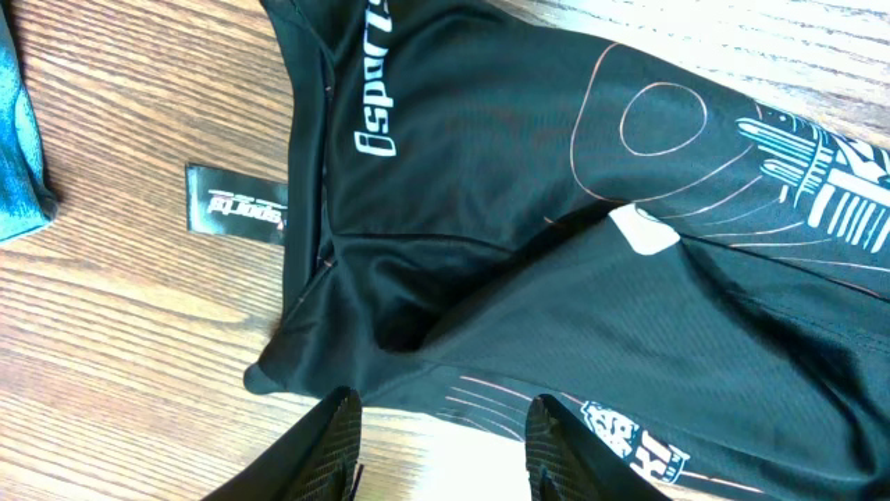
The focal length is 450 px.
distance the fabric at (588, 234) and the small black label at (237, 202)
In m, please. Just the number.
0.145
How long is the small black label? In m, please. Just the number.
0.044
